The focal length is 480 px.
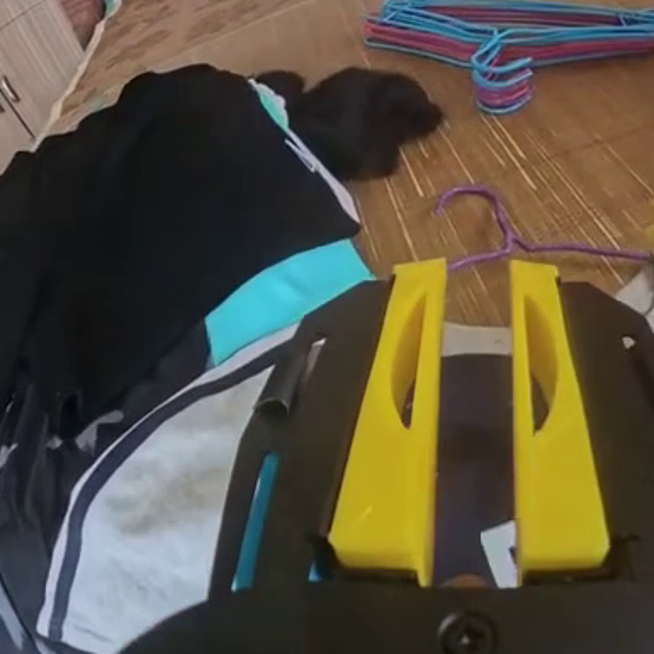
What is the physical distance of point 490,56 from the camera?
0.494 metres

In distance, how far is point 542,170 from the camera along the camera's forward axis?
443 mm

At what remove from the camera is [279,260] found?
1.324 feet

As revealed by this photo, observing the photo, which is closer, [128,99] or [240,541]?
[240,541]

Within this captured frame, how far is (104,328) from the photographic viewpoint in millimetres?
414

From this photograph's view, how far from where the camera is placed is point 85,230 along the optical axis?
490 mm

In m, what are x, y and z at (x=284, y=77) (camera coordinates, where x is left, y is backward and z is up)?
(0.077, -0.634, 0.346)

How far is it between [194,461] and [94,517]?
0.080m

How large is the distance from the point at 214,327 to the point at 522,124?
1.320ft

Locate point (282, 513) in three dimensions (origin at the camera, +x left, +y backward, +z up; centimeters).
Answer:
(0.8, -7.5, -2.9)

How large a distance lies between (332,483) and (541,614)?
38mm

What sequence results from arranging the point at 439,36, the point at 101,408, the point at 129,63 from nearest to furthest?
the point at 101,408 < the point at 439,36 < the point at 129,63

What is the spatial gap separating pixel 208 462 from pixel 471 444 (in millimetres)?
161

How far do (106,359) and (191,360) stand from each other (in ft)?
0.279

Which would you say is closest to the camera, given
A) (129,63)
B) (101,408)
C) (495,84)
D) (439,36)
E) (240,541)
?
(240,541)

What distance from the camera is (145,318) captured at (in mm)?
402

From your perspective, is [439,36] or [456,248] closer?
[456,248]

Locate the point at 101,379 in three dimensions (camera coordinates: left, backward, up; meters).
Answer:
(0.186, -0.385, -0.045)

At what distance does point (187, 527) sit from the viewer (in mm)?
276

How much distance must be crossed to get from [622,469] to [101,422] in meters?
0.382

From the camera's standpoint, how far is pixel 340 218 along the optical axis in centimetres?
44.5

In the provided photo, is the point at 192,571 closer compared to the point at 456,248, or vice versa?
the point at 192,571

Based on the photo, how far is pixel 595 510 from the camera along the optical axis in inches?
2.39
